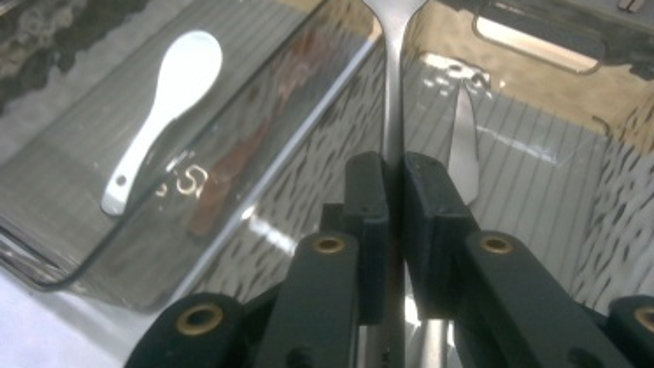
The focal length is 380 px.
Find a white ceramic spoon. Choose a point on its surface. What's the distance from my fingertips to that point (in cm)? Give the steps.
Where the fingertips would meet: at (387, 180), depth ~ 11.2 cm
White ceramic spoon: at (193, 56), depth ~ 26.3 cm
Forward = object depth - fingertip depth = 26.3 - 11.2 = 15.1 cm
Right of the fingertips ~ -12.2 cm
Down from the fingertips ~ -7.7 cm
Distance = sqrt(forward**2 + right**2 + down**2) = sqrt(15.1**2 + (-12.2)**2 + (-7.7)**2) = 20.9 cm
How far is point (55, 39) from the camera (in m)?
0.269
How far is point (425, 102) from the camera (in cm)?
27.5
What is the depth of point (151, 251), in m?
0.171
